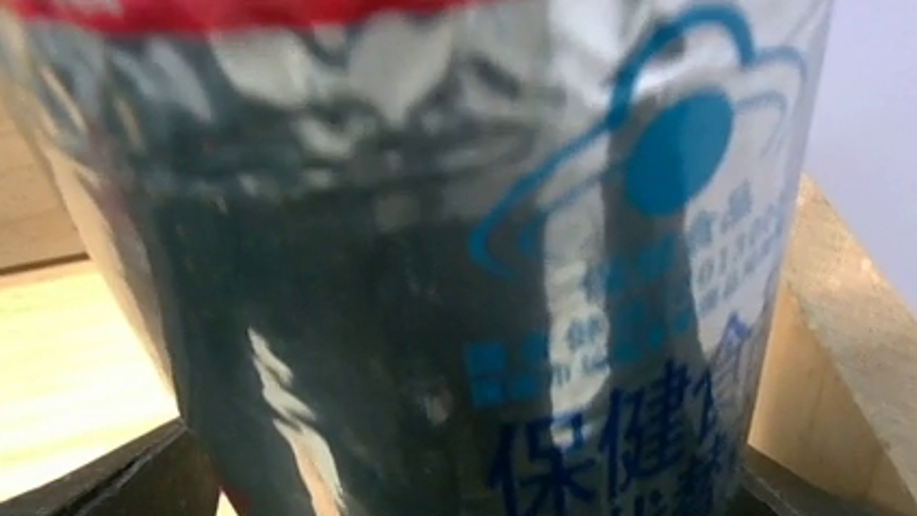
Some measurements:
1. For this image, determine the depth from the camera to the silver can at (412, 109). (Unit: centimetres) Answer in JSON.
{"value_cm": 4.8}
